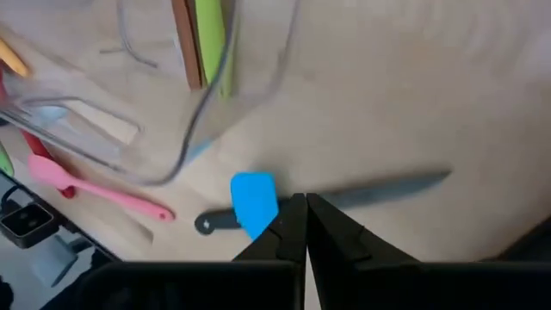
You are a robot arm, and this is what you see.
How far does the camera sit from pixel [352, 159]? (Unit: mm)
198 mm.

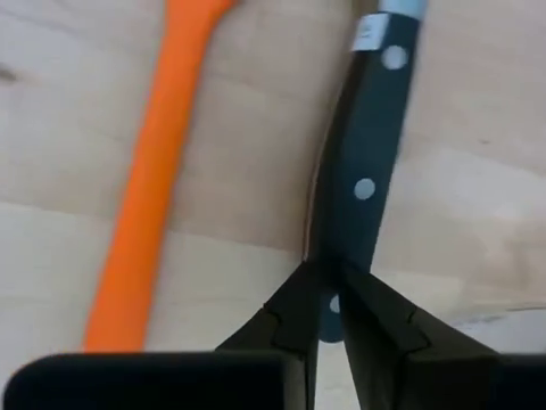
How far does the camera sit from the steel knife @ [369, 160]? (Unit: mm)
106 mm.

